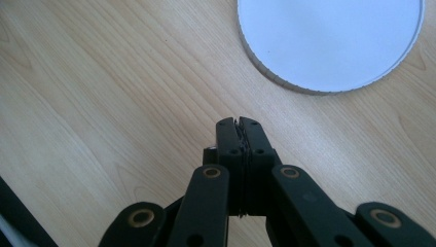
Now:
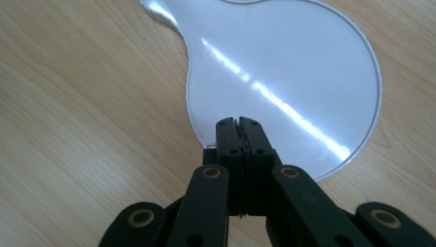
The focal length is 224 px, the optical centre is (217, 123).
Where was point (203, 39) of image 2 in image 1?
out of view
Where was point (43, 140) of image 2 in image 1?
[87, 37]
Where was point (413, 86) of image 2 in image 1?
out of view
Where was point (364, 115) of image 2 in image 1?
[405, 33]
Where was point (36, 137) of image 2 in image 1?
[80, 33]
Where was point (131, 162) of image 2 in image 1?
[172, 63]
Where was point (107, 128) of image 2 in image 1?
[153, 29]
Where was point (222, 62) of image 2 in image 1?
out of view
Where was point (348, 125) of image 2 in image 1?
[388, 40]
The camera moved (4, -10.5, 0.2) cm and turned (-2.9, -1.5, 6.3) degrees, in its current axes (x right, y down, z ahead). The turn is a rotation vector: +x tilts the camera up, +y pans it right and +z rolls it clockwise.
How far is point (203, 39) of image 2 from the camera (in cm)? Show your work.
Same point in image 1: out of view, so can't triangulate
Estimated depth ≈ 20.4 cm
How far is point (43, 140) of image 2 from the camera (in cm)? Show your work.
Same point in image 1: (87, 37)
Lens distortion: small
Without the rotation = (87, 37) rotated by (2.9, 1.5, -6.3) degrees = (83, 40)
Shift in y = 40 - 140 = -100 px
Pixels from centre = 40 - 123 = -83 px
Depth = (focal length * move down - pixels from centre * move ahead) / shift = (224 * (-10.5) - (-83) * 0.2) / (-100) = (-2352 - (-16.6)) / (-100) = -2335.4 / (-100) = 23.4 cm
